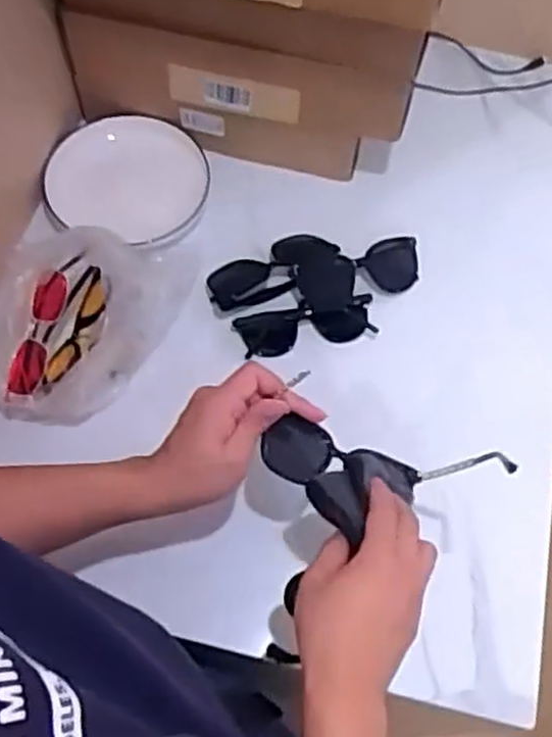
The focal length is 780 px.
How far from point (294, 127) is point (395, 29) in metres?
0.189

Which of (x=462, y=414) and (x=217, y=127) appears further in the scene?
(x=217, y=127)

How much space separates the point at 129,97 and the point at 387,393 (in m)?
0.423

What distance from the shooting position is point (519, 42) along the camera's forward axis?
3.205 feet

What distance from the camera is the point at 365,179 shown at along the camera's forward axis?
0.874 metres

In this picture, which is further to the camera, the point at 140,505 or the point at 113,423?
the point at 113,423

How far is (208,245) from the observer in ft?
2.679

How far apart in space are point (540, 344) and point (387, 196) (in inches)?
9.33

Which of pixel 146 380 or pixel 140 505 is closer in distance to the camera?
pixel 140 505

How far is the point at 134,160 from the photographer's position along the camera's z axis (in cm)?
84.1

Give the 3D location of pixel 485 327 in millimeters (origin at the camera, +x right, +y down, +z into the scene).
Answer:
(212, -42, 782)

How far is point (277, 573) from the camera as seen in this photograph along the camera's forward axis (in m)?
0.692

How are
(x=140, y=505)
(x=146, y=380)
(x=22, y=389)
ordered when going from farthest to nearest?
(x=146, y=380) → (x=22, y=389) → (x=140, y=505)

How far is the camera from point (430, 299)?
2.643 ft

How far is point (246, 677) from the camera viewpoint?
73.6 cm

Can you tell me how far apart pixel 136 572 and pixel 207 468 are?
6.04 inches

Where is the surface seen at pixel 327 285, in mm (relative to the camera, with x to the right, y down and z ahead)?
(53, -87, 802)

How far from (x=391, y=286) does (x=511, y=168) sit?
0.709 feet

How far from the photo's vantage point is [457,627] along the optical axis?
2.215 feet

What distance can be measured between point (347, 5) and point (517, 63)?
0.428 meters

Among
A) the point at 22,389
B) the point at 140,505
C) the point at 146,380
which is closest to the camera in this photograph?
the point at 140,505

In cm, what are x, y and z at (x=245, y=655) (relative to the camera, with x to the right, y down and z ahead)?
(-2.5, 24.0, 66.1)

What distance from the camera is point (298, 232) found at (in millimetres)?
830
